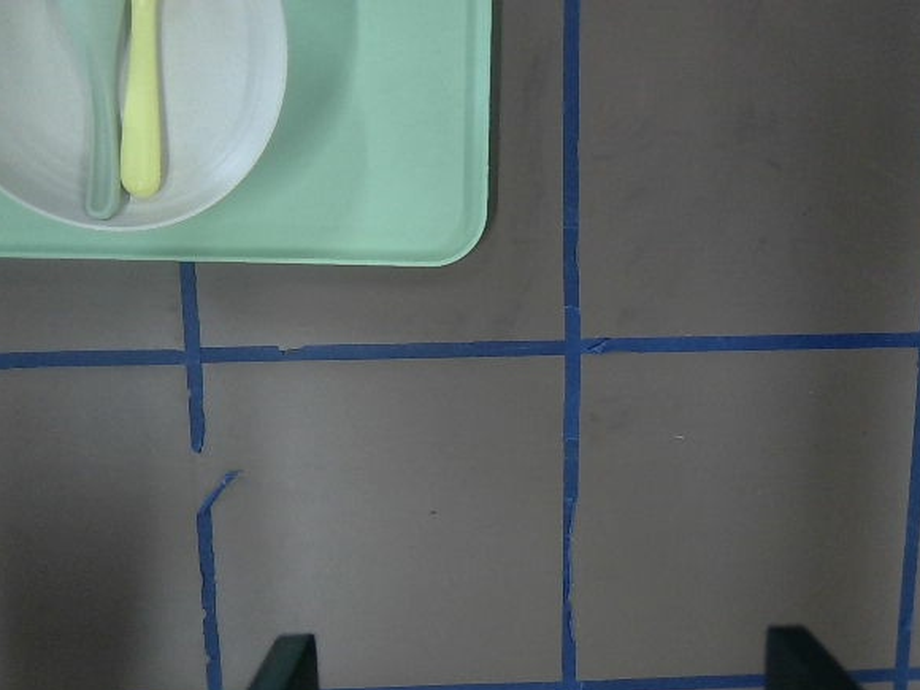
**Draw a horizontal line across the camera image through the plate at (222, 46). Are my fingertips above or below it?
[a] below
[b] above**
[a]

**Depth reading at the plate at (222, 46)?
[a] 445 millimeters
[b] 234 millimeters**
[a]

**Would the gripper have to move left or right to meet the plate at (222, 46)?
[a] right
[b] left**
[b]

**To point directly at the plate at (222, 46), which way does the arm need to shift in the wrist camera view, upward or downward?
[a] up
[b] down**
[a]

